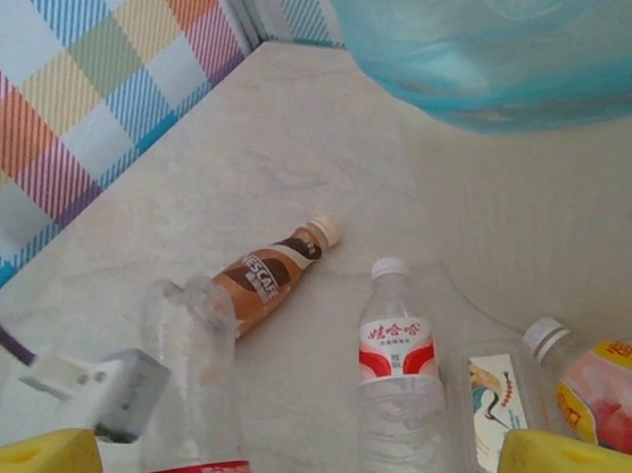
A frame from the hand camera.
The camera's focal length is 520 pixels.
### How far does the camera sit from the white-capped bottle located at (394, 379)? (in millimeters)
352

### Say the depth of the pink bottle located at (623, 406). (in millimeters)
301

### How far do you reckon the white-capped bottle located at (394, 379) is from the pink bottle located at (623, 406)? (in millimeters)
134

